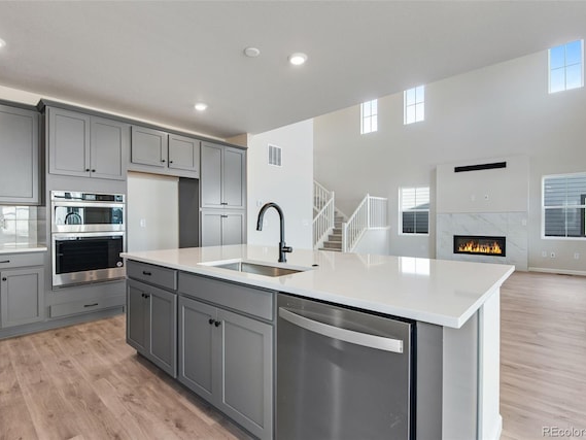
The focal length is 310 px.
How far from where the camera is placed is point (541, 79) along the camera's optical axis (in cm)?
719

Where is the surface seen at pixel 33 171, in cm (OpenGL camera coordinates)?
(-276, 51, -322)

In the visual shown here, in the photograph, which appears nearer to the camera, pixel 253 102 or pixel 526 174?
pixel 253 102

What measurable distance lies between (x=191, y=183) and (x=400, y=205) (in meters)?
6.41

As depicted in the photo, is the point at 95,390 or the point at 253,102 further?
the point at 253,102

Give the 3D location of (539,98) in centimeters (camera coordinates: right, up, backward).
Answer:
(542, 268, -720)

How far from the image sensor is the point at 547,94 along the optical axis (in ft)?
23.3

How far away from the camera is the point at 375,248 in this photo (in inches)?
338

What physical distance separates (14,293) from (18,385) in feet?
4.11

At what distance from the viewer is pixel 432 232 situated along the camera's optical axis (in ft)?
28.4

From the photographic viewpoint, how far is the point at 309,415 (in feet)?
4.36

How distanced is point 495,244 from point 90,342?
8.21m

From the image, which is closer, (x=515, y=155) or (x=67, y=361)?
(x=67, y=361)

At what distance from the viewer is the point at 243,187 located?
205 inches

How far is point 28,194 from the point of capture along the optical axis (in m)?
3.18

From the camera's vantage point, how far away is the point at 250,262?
221cm

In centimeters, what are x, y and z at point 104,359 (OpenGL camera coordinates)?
(-158, -116, -256)

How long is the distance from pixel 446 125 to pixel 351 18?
7176mm

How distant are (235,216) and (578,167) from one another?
7.10 metres

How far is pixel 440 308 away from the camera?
101 centimetres

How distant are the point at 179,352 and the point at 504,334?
314 centimetres

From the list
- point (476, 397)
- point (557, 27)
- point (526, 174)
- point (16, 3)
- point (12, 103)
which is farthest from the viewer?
point (526, 174)

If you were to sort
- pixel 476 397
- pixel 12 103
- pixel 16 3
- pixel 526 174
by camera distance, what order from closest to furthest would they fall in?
pixel 476 397, pixel 16 3, pixel 12 103, pixel 526 174
